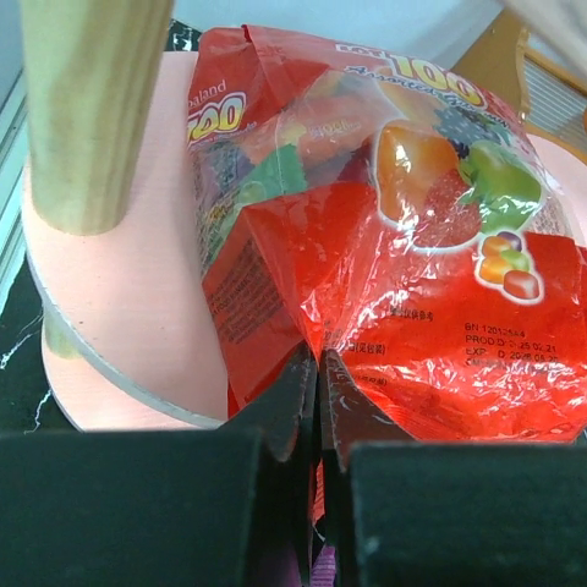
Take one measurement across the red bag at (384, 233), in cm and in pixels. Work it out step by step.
Physical span: about 13.6 cm
Endpoints: (199, 233), (570, 233)
Span in the image = 570 - 199 = 371 px
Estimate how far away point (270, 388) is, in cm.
10.6
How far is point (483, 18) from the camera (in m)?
0.472
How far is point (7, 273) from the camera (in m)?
0.331
